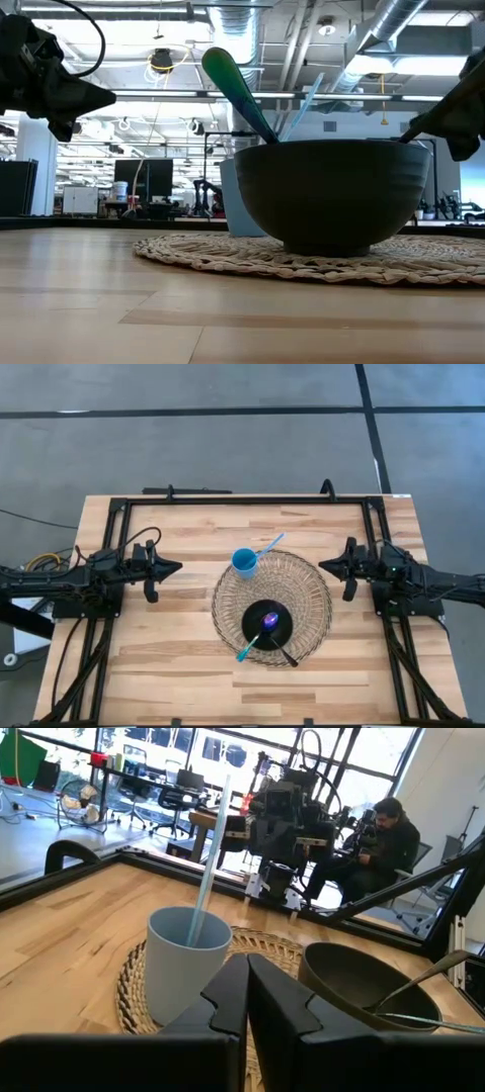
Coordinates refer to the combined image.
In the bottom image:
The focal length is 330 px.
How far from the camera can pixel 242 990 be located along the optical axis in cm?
7.7

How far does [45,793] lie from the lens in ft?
13.50

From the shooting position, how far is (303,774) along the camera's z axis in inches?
22.76

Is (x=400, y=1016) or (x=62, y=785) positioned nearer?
(x=400, y=1016)

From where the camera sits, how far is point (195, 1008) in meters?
0.07

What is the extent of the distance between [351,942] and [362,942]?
3.9 cm

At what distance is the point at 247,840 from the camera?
0.57 metres

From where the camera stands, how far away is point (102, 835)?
3814mm

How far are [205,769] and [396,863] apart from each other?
2.71m

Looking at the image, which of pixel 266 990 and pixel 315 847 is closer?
pixel 266 990

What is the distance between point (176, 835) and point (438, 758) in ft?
9.90

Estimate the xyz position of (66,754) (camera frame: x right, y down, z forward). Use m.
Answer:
(-2.226, -1.971, 3.984)

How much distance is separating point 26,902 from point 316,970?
1.388 ft

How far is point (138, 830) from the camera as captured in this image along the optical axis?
4302 millimetres

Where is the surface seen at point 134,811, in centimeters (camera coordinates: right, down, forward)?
(-137.0, -125.1, 406.7)

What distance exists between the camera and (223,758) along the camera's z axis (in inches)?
158.79

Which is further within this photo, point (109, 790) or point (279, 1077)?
point (109, 790)
